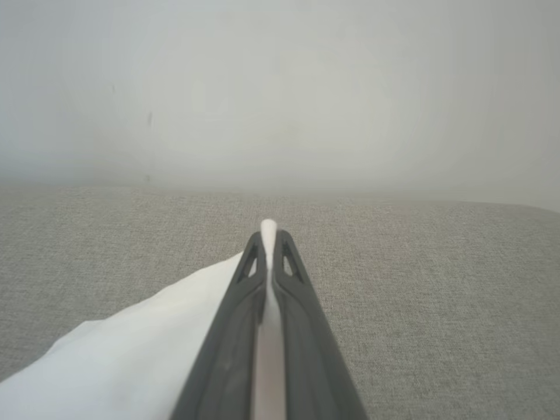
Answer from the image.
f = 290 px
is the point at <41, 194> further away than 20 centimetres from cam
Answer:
Yes
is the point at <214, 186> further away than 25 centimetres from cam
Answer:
Yes
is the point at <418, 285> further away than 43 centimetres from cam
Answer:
No
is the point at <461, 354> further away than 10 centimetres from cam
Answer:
Yes
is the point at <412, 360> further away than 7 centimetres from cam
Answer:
Yes
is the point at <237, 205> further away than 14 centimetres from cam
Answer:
Yes
